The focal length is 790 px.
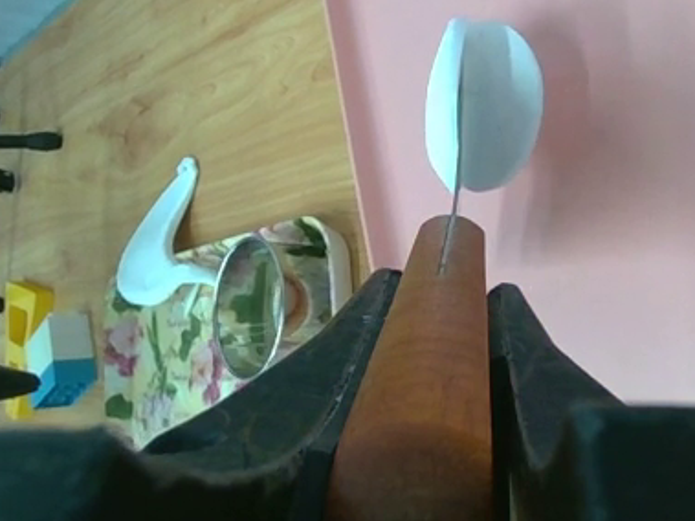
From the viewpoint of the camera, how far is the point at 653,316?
0.841ft

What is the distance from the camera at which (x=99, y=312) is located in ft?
2.230

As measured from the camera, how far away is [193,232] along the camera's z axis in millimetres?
545

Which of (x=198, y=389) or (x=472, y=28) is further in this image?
(x=198, y=389)

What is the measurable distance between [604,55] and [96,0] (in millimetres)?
559

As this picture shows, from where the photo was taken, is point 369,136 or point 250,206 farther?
point 250,206

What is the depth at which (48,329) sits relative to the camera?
0.683 meters

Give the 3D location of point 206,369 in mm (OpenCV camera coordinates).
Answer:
(-84, 67, 516)

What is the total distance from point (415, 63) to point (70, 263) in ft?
1.548

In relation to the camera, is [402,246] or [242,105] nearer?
[402,246]

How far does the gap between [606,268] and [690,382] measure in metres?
0.050

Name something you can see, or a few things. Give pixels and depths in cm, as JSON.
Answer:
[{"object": "spatula", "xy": [415, 404], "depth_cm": 8.3}, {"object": "dumpling wrapper", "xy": [494, 101], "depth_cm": 26.2}]

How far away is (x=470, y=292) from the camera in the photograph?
0.123 meters

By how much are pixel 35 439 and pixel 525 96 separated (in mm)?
245

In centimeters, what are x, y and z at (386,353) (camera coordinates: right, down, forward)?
(0.5, 1.2, 10.2)

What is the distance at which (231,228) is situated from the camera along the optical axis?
0.505 metres

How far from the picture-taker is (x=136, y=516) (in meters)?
0.045

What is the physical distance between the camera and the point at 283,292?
0.385m
